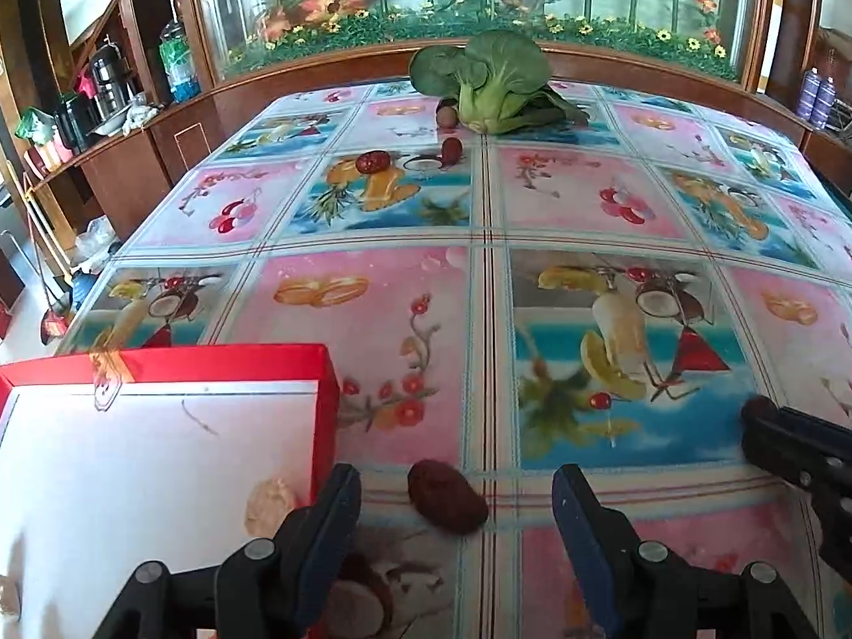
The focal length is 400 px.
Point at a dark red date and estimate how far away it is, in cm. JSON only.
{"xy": [447, 497], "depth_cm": 12.4}
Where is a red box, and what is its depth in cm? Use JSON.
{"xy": [167, 364], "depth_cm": 14.4}
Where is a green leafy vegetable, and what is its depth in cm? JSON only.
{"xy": [491, 85], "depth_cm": 28.0}
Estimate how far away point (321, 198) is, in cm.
25.9
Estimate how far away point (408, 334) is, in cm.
18.1
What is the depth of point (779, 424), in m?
0.119
